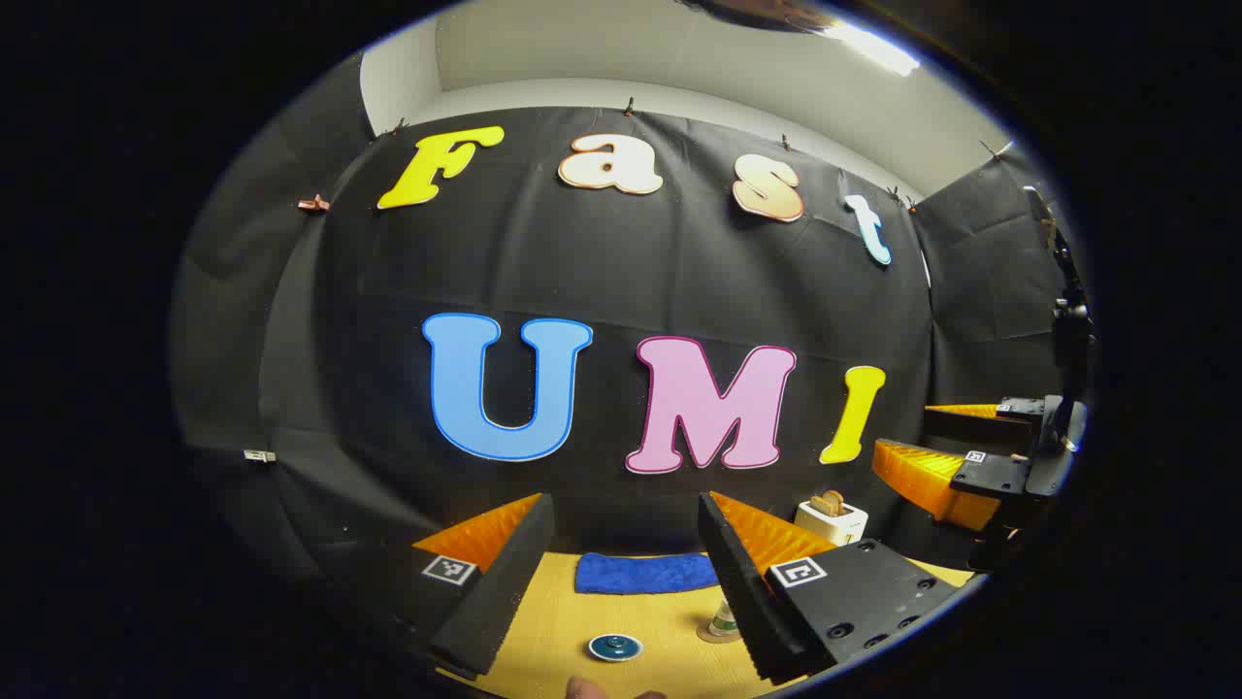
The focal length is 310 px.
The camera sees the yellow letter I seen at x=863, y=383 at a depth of 60.7 cm.
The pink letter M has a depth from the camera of 59.1 cm.
